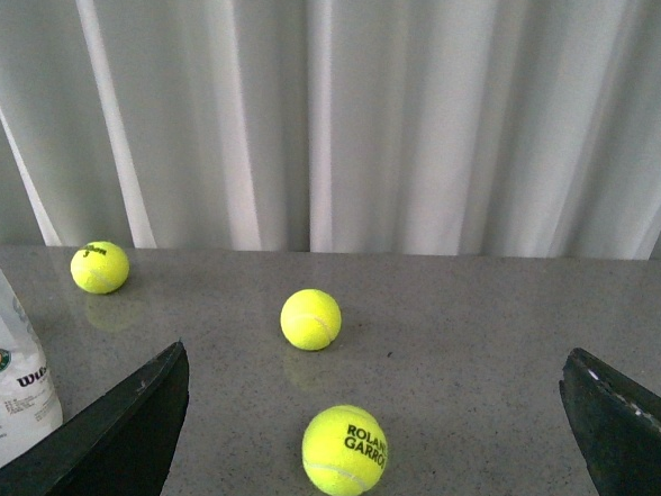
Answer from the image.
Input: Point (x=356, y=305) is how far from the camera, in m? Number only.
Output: 0.588
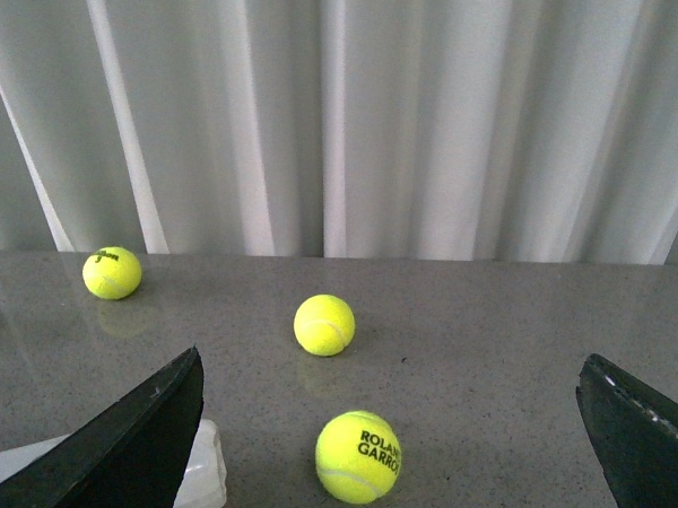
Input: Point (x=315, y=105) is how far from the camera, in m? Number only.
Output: 0.616
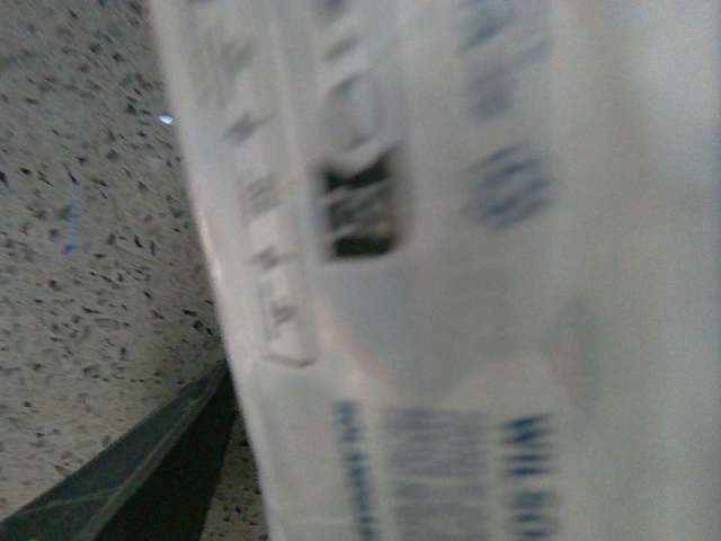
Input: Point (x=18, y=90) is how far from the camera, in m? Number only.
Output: 0.084
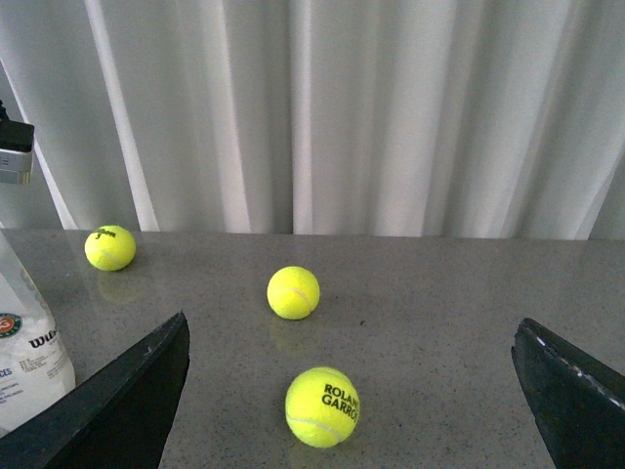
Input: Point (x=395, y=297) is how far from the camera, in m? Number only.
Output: 0.555
